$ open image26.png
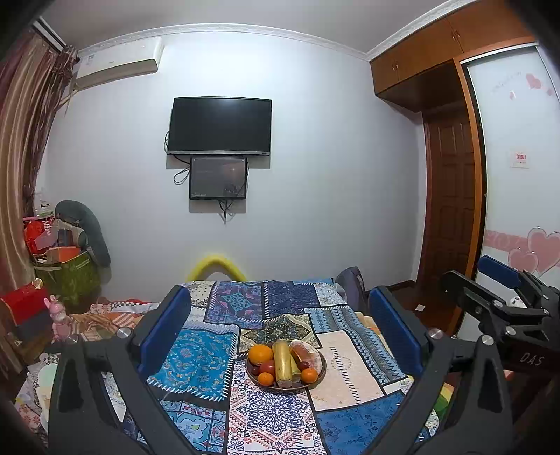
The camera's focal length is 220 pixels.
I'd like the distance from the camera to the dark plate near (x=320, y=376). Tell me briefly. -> 389 mm or so.
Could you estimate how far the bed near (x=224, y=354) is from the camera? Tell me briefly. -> Looks like 484 mm.
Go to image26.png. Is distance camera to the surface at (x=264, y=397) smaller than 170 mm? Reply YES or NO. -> NO.
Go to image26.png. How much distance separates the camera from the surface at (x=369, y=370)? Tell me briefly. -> 414 mm.
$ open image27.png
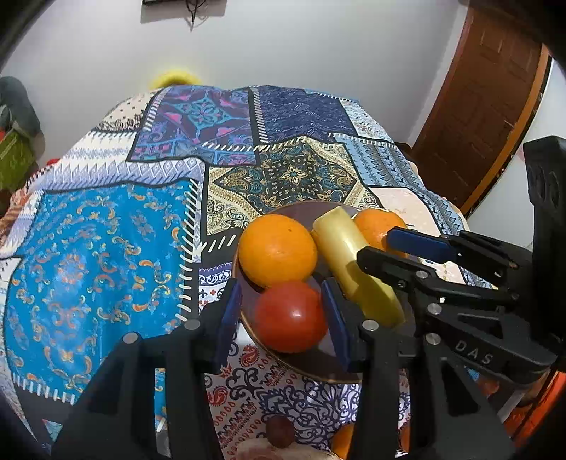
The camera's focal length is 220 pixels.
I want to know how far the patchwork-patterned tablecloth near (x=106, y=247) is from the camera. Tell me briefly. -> I'd estimate 148 mm.
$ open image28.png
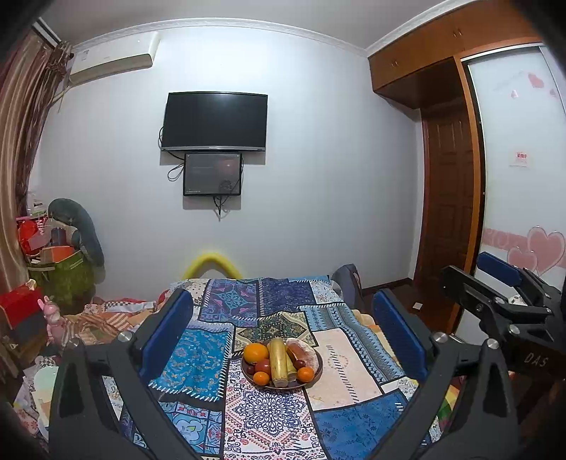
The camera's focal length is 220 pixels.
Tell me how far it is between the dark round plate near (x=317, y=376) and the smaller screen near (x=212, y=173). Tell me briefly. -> My estimate is 1286 mm.
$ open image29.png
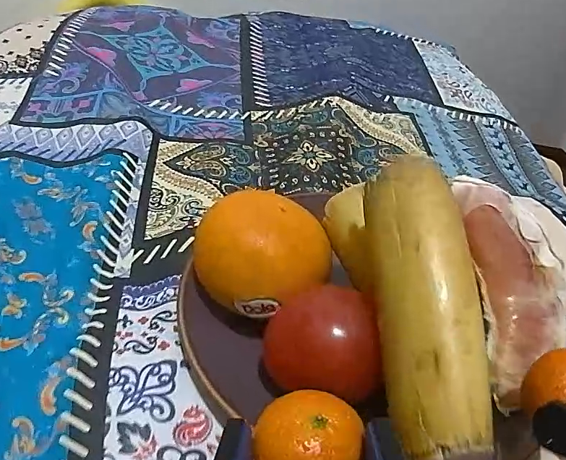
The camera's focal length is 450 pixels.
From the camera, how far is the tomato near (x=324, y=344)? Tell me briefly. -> I'd estimate 149 mm.
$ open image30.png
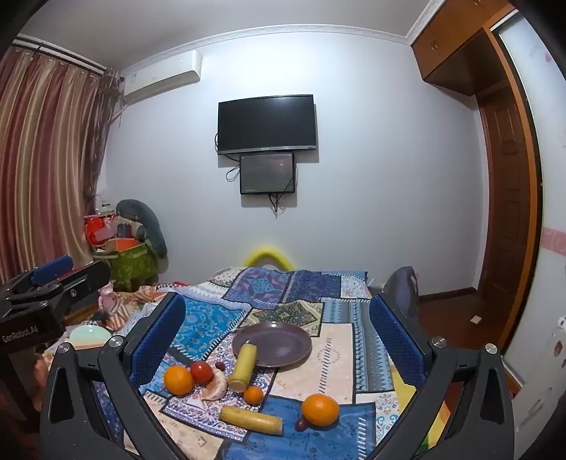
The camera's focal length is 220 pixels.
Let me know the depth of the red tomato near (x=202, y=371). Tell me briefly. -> I'd say 356 mm.
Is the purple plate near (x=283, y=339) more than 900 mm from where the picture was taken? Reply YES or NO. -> NO.
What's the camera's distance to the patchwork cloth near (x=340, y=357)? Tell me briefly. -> Approximately 435 mm.
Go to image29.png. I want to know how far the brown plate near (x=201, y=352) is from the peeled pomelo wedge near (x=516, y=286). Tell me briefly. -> It's about 137 mm.
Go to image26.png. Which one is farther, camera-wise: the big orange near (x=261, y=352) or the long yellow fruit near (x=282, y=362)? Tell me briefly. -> The big orange, by depth.
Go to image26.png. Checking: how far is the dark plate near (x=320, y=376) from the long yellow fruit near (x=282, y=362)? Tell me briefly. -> Roughly 99 mm.
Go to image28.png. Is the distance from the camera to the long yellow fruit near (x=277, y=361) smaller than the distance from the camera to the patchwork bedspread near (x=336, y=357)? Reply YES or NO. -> YES.
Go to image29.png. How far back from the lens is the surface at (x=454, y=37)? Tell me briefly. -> Estimated at 1397 mm.
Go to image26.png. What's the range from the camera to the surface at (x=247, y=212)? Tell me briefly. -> Roughly 1535 mm from the viewpoint.
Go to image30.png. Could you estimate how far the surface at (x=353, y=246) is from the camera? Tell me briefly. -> 1584 mm, roughly.
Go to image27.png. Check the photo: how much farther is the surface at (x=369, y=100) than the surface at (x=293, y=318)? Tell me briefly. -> It's 1231 mm deeper.
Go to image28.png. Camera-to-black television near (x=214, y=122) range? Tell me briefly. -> Around 1298 mm.
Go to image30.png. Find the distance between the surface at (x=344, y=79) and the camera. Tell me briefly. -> It's roughly 1361 mm from the lens.
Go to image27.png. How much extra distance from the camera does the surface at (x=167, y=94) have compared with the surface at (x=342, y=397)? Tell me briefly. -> 189 mm more distance.
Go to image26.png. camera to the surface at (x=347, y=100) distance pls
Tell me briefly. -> The depth is 1624 mm.
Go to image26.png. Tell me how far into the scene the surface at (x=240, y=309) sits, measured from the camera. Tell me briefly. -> It's roughly 710 mm from the lens.
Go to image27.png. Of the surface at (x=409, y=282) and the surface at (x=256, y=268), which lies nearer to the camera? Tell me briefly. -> The surface at (x=409, y=282), by the look of it.
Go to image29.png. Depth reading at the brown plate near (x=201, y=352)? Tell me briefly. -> 169 mm or so.
